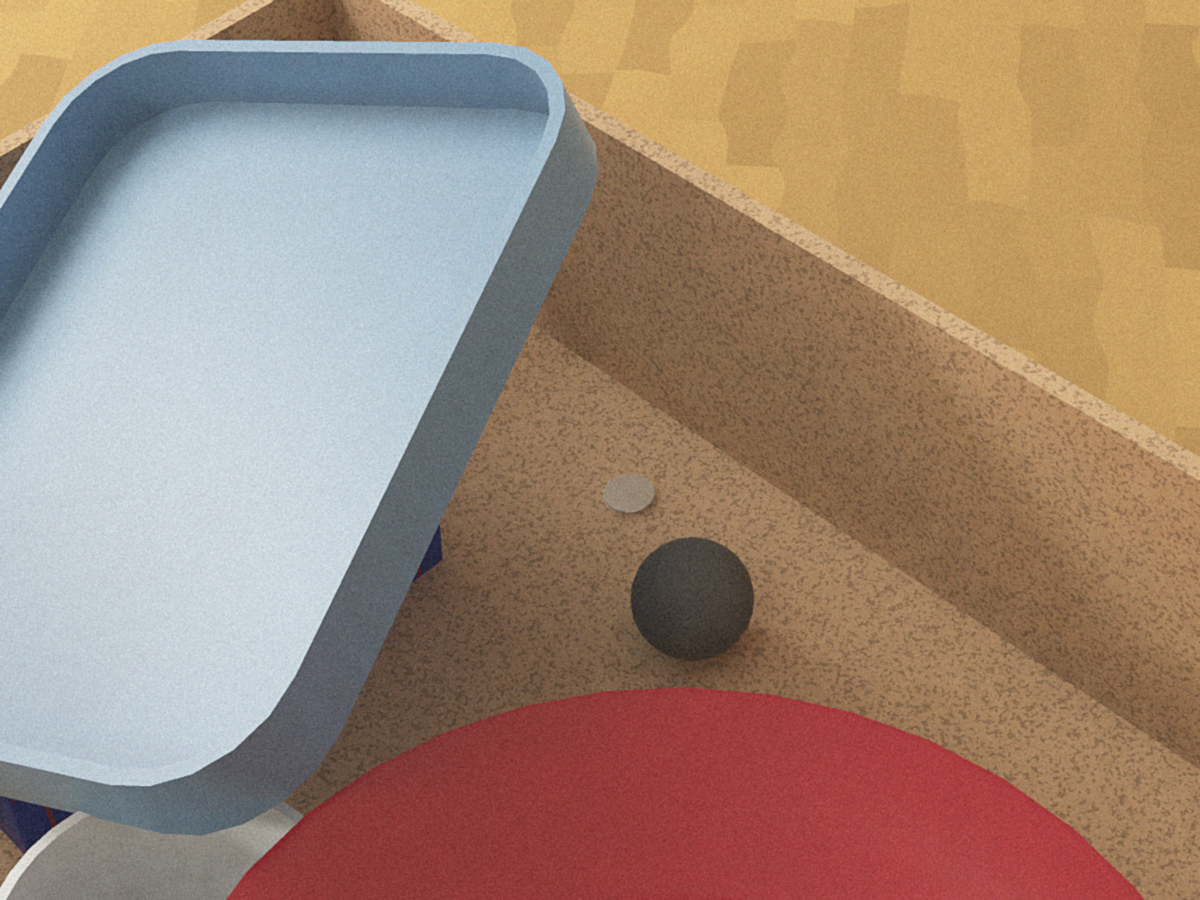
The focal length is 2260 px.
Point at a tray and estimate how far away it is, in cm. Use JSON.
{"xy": [250, 394], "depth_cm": 65.9}
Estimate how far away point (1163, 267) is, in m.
0.857
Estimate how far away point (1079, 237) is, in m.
0.872
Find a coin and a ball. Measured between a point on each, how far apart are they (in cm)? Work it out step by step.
Coin: at (629, 494), depth ≈ 78.7 cm
Ball: at (692, 599), depth ≈ 70.9 cm
Offset in the image plane ≈ 3.7 cm
Depth offset = 78.7 − 70.9 = 7.8 cm
Total distance = √(offset in the image plane² + depth offset²) = √(3.7² + 7.8²) = 8.6 cm
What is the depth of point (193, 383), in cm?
67.1
